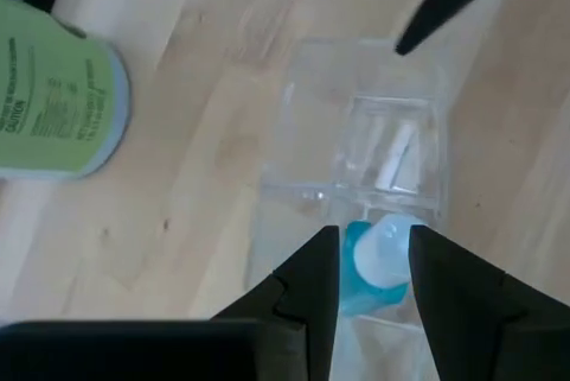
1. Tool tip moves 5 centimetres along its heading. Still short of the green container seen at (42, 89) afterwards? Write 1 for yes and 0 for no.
1
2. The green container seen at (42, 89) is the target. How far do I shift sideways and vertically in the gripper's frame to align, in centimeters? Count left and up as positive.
+16.5, +2.7
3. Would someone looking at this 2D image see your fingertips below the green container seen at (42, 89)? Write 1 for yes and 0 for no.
1
